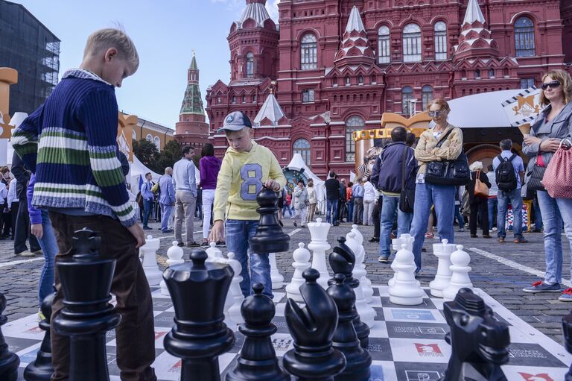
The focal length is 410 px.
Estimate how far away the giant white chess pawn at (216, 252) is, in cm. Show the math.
Endpoints: (214, 242), (214, 261)
Real span: about 14.0 cm
Apparent span = 261 - 242 = 19 px
Depth = focal length * real span / apparent span = 410 * 14.0 / 19 = 302.1 cm
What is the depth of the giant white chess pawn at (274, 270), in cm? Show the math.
Endpoints: (274, 253), (278, 289)
Real span: about 32.4 cm
Apparent span = sqrt((278 - 274)^2 + (289 - 253)^2) = 36 px
Depth = focal length * real span / apparent span = 410 * 32.4 / 36 = 369.0 cm
